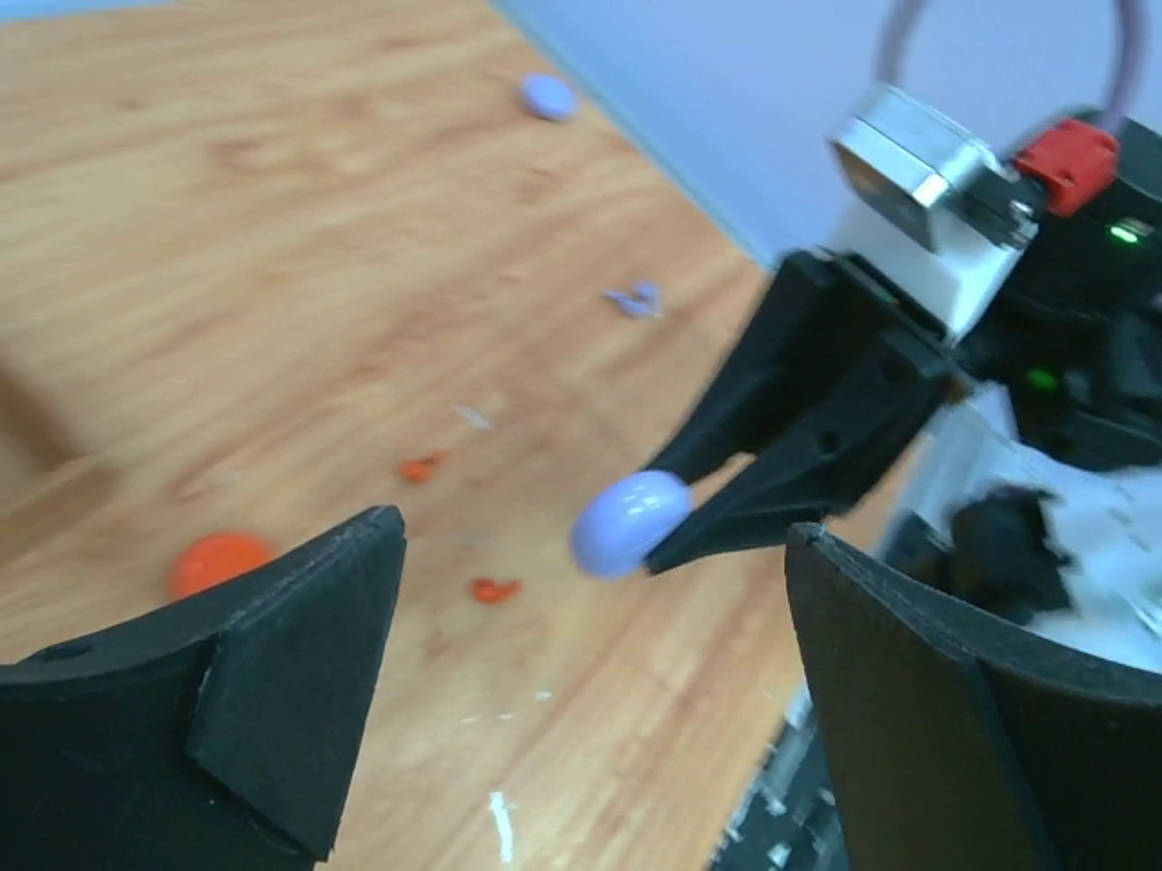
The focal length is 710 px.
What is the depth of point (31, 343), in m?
0.382
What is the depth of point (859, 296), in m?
0.247
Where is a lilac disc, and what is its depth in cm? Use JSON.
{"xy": [627, 521], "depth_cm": 25.2}
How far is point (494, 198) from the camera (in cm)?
59.9
